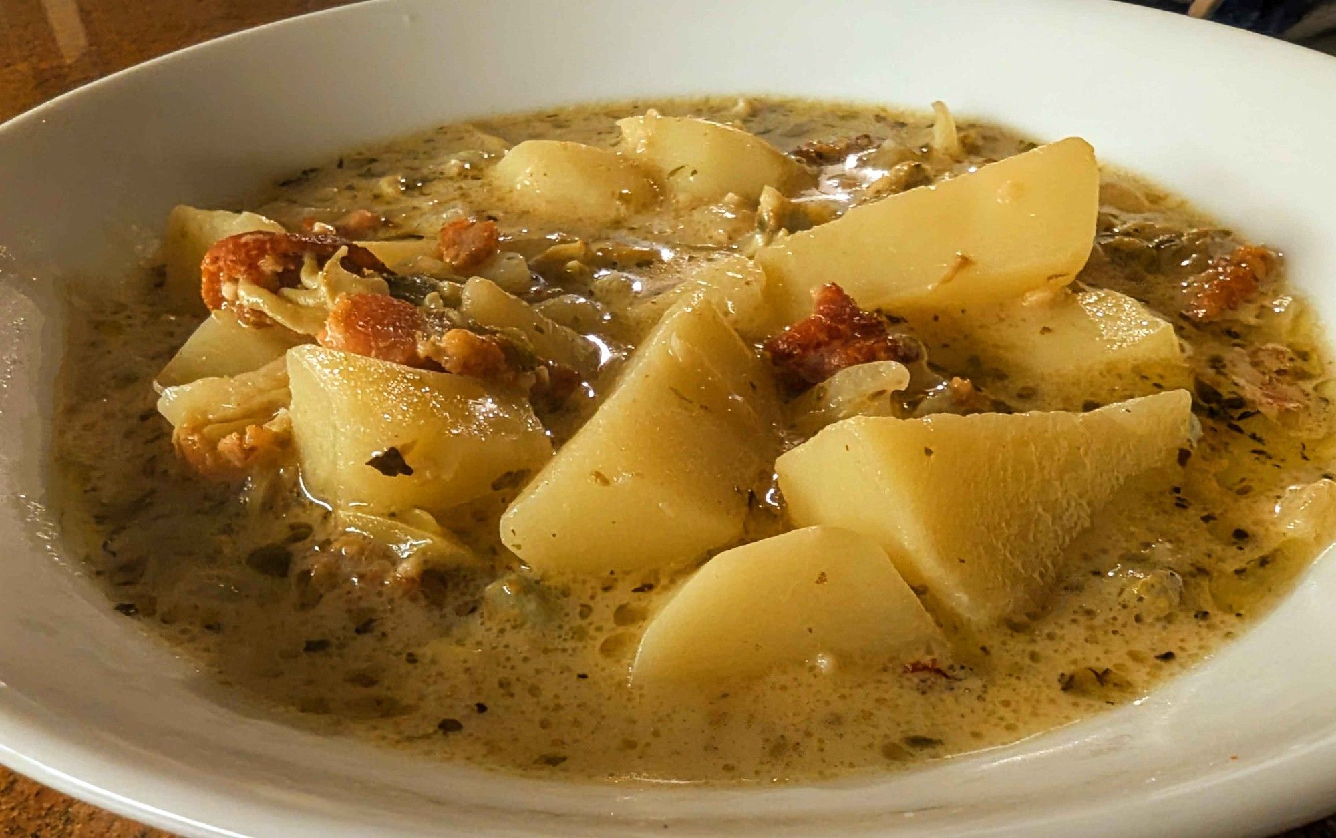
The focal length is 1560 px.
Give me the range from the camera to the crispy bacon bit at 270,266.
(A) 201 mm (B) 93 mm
(A)
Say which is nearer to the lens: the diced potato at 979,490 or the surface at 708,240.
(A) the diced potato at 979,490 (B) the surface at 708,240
(A)
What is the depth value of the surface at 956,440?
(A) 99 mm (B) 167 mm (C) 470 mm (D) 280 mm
(B)
